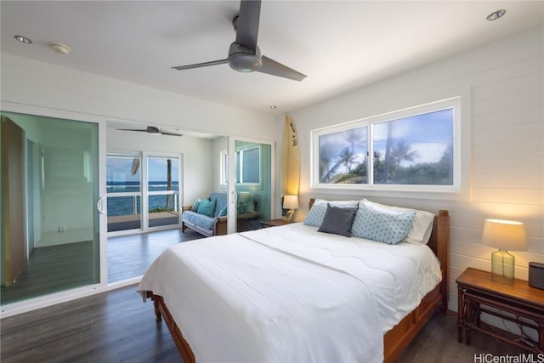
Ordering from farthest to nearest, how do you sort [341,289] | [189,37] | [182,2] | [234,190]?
1. [234,190]
2. [189,37]
3. [182,2]
4. [341,289]

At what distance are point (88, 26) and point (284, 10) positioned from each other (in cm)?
166

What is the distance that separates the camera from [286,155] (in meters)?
4.32

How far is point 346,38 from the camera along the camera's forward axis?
207 cm

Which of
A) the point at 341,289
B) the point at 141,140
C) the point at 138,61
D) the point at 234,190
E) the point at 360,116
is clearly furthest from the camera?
the point at 141,140

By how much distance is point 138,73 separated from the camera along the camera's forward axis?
2764 mm

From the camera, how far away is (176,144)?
6.31m

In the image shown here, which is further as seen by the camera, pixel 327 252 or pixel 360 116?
pixel 360 116

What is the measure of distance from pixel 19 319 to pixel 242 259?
2438 mm

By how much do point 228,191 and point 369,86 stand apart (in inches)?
108

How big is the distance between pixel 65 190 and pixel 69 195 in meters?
0.08

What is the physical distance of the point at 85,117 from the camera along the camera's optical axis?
2.74 m

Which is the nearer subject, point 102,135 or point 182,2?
point 182,2

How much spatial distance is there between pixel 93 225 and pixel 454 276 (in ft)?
13.9

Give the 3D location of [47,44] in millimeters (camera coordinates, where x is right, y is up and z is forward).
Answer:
(-2157, 1313, 2166)

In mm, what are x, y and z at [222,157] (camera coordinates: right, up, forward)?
(-1466, 702, 6656)

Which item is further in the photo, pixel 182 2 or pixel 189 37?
pixel 189 37

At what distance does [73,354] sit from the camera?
178cm

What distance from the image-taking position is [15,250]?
257cm

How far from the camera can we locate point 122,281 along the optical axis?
3.00m

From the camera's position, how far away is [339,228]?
8.62 ft

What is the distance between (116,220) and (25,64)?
4586 mm

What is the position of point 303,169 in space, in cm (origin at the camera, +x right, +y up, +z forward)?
(57, 21, 405)
